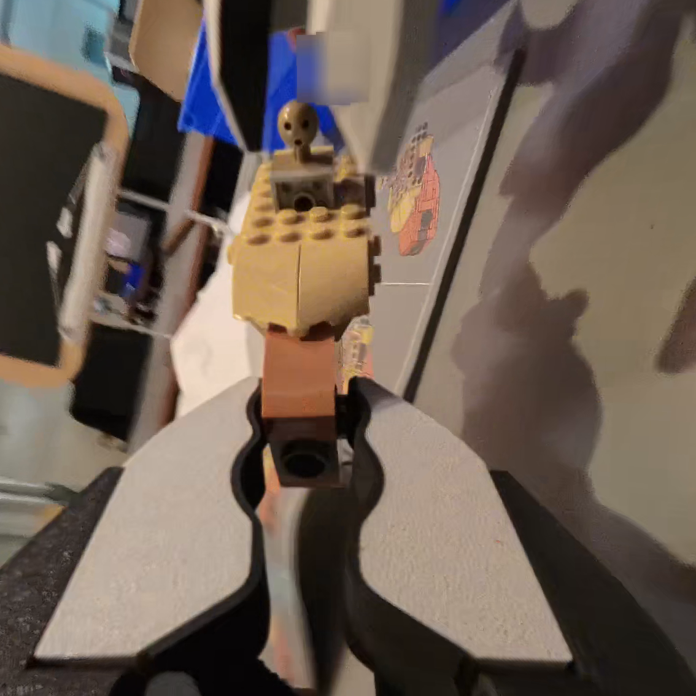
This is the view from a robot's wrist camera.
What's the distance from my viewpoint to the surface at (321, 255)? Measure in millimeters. around 118 mm
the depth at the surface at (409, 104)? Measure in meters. around 0.097 m
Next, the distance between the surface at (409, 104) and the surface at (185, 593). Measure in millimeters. around 90 mm
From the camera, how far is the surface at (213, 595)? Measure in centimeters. around 6.3 cm
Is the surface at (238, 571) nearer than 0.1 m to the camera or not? yes
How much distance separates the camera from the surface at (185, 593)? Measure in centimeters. around 6.4 cm
